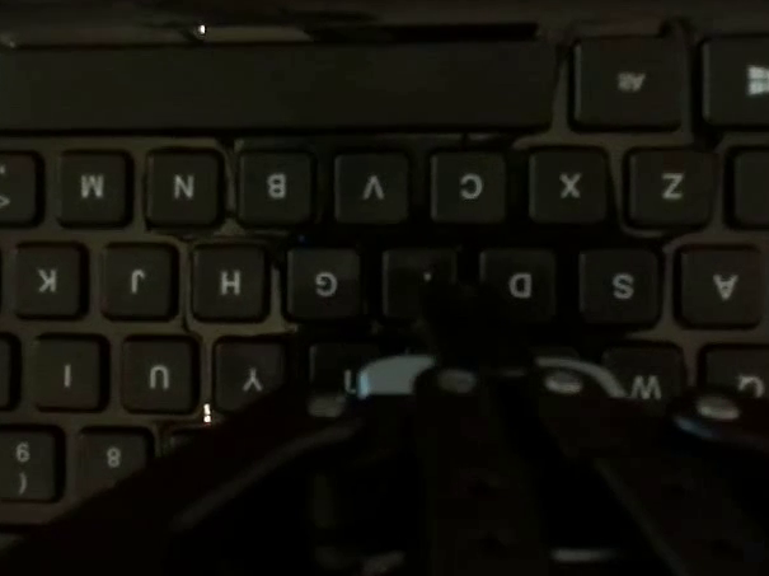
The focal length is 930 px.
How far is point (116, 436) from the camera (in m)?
0.189
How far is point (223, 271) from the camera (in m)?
0.186
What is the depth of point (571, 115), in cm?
18.0
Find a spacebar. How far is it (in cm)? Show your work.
Position in the image: (463, 83)
Opposite edges: (273, 45), (273, 130)
Apparent size = 130 - 45 = 85 px
Real size ≈ 1.7 cm
Depth = focal length · real size / apparent size = 930 · 1.7 / 85 = 18.6 cm
